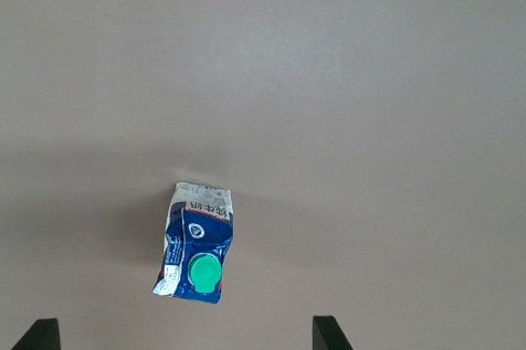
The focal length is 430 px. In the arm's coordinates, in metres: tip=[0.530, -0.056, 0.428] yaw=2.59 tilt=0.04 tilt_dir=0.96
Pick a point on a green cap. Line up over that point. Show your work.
Green cap: at (203, 268)
Going straight down, the gripper lands at: (204, 162)
Gap right in the picture ≈ 0.002 m
Gap up in the picture ≈ -0.074 m
Picture right, in the arm's axes = (cos(yaw), sin(yaw)) = (cos(2.59), sin(2.59)) = (-0.852, 0.524)
Picture up, in the arm's axes = (-sin(yaw), cos(yaw)) = (-0.524, -0.852)
Move = gap right · picture right + gap up · picture up = 0.002 · (-0.852, 0.524) + (-0.074) · (-0.524, -0.852) = (0.037, 0.064) m
New position = tip + move = (0.530, -0.056) + (0.037, 0.064) = (0.567, 0.008) m
Distance to move = √(0.037² + 0.064²) = 0.074 m
Already lined up (within 0.02 m)? 0.074 ≥ 0.02, so no
